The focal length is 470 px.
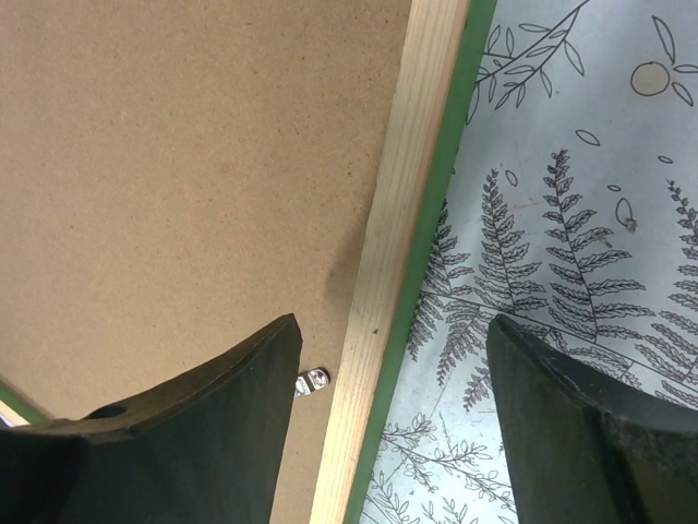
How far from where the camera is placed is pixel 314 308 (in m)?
0.173

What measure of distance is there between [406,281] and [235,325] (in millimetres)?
86

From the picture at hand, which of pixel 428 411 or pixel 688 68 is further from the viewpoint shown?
pixel 428 411

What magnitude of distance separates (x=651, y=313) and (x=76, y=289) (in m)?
0.262

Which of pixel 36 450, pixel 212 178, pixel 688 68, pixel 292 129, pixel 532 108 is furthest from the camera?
pixel 212 178

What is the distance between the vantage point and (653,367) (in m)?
0.125

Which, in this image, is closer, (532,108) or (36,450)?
(36,450)

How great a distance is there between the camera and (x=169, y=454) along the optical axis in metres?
0.068

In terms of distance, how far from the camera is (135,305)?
0.232m

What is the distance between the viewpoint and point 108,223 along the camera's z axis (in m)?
0.225

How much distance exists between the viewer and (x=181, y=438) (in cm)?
7.2

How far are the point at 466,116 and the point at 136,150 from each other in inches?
5.33

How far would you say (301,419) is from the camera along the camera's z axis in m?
0.193

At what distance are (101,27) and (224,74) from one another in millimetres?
65

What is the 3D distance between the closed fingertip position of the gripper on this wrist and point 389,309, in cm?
0.6

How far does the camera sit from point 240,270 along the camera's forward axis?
187 mm

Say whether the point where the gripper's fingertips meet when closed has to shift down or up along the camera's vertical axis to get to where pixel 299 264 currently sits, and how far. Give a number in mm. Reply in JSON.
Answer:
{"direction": "up", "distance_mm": 19}

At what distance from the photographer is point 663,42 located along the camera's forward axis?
4.13 inches

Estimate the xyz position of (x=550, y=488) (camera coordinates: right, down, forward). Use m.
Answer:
(0.038, 0.043, 0.084)

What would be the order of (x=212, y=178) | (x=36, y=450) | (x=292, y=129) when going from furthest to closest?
(x=212, y=178) → (x=292, y=129) → (x=36, y=450)

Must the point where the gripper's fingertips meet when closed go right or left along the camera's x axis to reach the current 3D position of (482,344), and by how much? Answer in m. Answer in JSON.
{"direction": "right", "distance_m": 0.030}

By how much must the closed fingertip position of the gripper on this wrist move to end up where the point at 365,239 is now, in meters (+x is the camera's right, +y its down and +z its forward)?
(-0.009, -0.027, -0.006)

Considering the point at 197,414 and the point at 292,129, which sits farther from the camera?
the point at 292,129

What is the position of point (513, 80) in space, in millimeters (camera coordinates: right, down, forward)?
(45, -50, 126)

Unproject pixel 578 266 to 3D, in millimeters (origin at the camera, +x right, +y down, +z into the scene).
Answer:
(66, 1, 129)

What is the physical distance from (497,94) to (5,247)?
286mm

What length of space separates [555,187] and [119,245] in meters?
0.190
